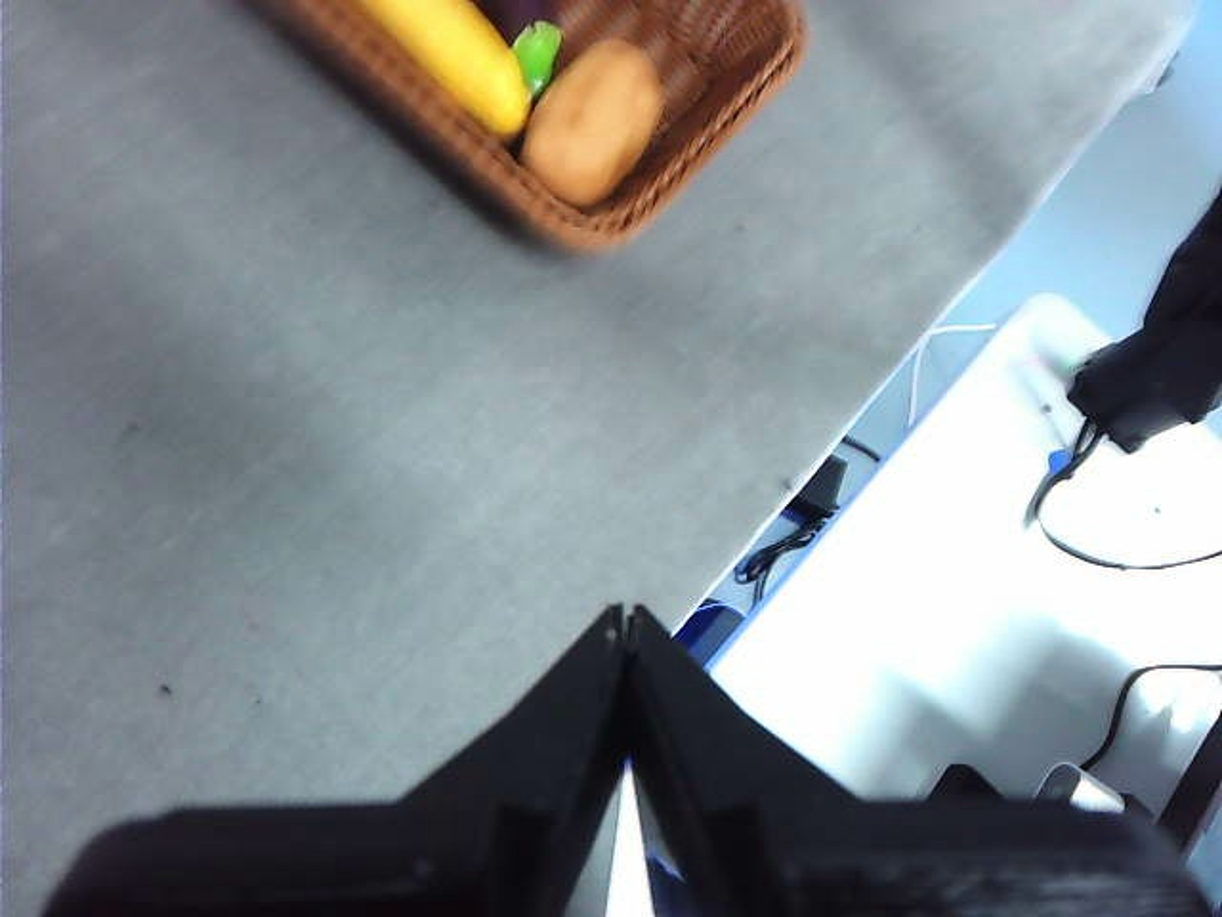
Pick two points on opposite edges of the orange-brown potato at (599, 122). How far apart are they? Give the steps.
Actual size ≈ 6.2 cm
Edge pixels: (552, 87), (640, 154)
Apparent size = √((640 - 552)² + (154 - 87)²) = 111 px
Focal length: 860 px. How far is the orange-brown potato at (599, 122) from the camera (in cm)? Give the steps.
Depth = focal length · actual size / apparent size = 860 · 6.2 / 111 = 48.0 cm
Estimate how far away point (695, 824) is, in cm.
7.7
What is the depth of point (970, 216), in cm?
58.7
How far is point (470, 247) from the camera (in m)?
0.484
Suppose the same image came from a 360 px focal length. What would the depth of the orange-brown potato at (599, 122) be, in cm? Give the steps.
Depth = focal length · actual size / apparent size = 360 · 6.2 / 111 = 20.1 cm
